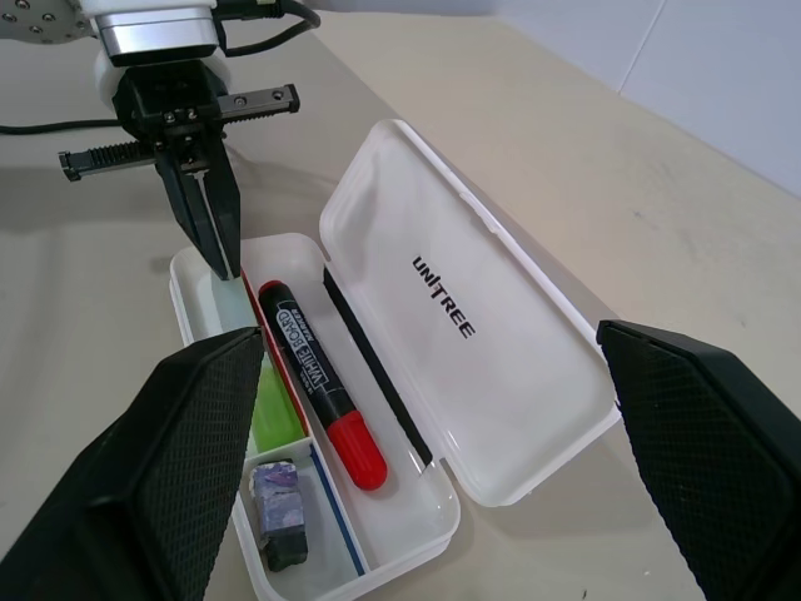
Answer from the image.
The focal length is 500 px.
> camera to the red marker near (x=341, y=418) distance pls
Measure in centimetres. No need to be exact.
Somewhere near 22 cm.
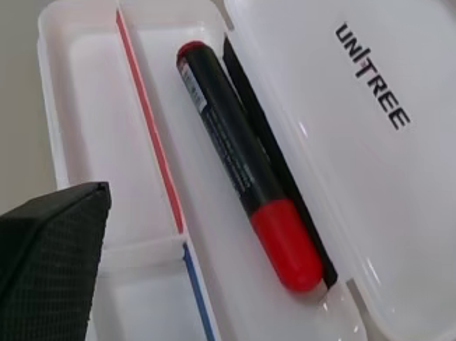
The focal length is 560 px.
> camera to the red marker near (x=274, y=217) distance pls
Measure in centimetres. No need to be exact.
Somewhere near 20 cm.
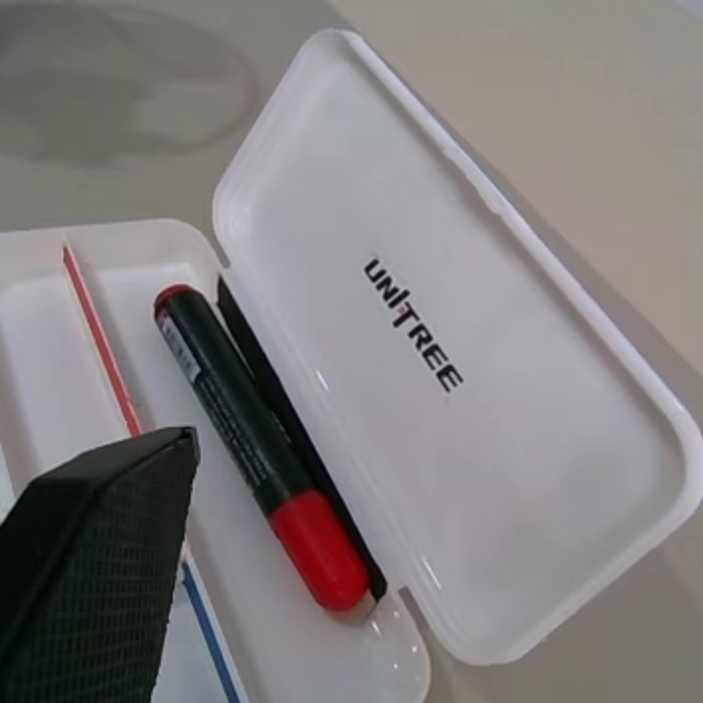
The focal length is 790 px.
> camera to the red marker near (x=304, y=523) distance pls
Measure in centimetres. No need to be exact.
Somewhere near 21 cm.
